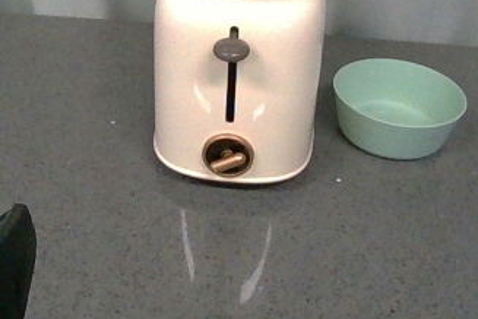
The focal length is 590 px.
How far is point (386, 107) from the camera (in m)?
0.588
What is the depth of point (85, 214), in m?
0.453
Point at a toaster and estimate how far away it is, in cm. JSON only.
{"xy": [237, 43], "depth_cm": 38.7}
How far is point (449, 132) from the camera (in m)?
0.509
